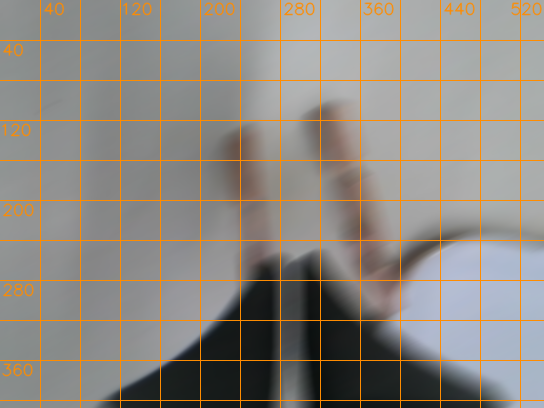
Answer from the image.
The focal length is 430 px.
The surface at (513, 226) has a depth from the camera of 6.9 inches.
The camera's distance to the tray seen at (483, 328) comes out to 7.2 inches.
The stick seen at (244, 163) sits 6.0 inches from the camera.
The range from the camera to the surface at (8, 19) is 5.4 inches.
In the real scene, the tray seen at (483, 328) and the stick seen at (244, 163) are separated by 4.8 inches, point to point.
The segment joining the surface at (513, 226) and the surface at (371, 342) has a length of 5.1 inches.
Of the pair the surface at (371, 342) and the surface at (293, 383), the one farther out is the surface at (293, 383).
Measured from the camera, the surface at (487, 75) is 6.2 inches away.
